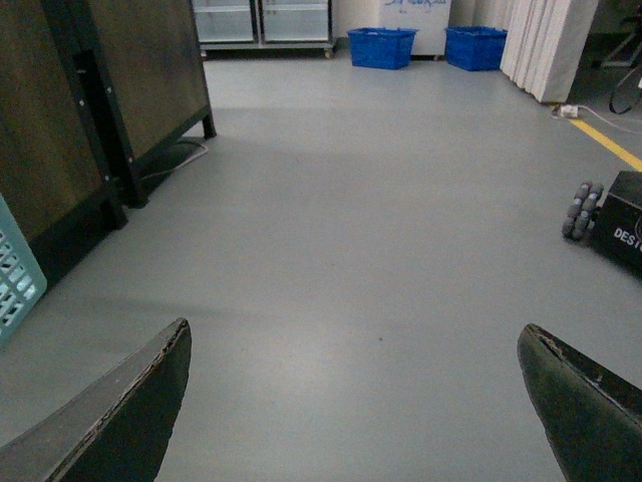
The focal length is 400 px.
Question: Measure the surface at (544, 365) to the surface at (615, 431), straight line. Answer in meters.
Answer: 0.019m.

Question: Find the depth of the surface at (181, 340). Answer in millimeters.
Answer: 91mm.

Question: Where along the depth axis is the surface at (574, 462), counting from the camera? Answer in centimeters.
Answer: 8.1cm.

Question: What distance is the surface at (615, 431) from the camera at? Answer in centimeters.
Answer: 7.0cm.

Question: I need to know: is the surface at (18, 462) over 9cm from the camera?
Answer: No.

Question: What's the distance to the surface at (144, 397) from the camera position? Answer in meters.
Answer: 0.076m.

